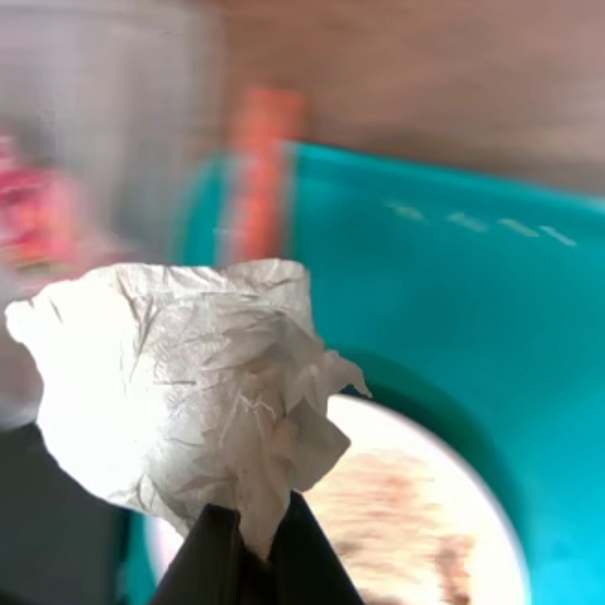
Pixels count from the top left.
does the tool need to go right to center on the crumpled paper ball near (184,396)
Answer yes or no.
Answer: No.
